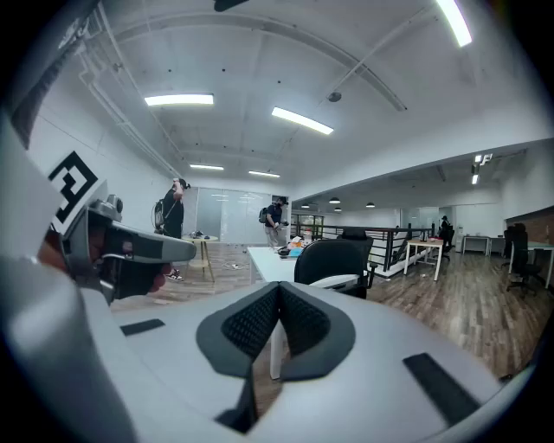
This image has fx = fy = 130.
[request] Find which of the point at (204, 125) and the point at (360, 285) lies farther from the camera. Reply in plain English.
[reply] Farther: the point at (204, 125)
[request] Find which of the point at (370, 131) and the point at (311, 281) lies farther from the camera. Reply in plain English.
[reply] Farther: the point at (370, 131)
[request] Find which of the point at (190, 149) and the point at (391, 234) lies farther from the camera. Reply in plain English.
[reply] Farther: the point at (190, 149)
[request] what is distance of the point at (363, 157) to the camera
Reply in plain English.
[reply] It's 2.90 meters away.
